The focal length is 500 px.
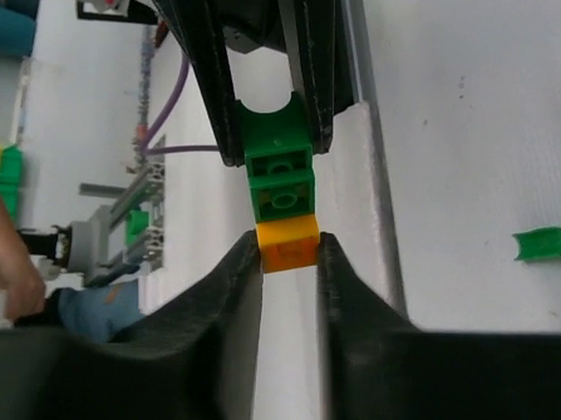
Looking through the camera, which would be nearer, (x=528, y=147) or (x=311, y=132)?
(x=311, y=132)

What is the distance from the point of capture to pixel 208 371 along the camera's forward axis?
0.07 meters

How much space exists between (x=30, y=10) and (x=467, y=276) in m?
2.86

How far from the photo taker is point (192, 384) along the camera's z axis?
6.6 cm

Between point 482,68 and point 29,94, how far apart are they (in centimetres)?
239.2

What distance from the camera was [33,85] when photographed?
7.574 feet

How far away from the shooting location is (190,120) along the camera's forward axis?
0.80m

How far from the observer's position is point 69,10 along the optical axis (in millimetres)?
2487

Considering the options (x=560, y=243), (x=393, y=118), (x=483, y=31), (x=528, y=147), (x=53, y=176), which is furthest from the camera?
(x=53, y=176)

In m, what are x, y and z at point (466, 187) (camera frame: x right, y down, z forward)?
(0.125, -0.015, 0.324)

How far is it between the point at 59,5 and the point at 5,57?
37.0cm

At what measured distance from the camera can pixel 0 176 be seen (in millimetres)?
2145

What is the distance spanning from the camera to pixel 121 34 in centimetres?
253.0

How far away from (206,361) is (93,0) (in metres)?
1.67

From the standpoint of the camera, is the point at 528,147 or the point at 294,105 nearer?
the point at 294,105

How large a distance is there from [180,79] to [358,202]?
18.5 cm

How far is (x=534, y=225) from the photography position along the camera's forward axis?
0.28m

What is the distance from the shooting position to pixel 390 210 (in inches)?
15.29

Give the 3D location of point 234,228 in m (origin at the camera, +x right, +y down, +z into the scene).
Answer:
(-0.057, 0.023, 0.626)

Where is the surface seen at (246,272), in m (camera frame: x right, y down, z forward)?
(-0.007, 0.014, 0.112)

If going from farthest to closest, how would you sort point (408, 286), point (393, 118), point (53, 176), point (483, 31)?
1. point (53, 176)
2. point (393, 118)
3. point (408, 286)
4. point (483, 31)

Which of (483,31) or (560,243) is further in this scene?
(483,31)

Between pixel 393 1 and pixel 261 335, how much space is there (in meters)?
0.37
